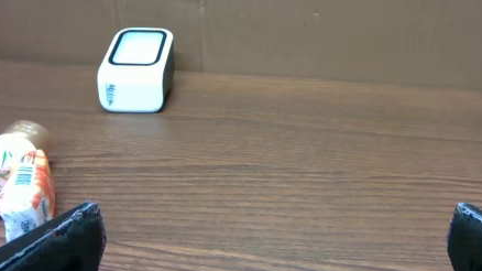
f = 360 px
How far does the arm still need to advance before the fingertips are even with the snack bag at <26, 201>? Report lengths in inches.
5.7 inches.
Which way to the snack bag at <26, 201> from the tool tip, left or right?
Left.
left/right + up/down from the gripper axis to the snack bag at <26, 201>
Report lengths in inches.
Left 7.7 inches, down 4.9 inches.
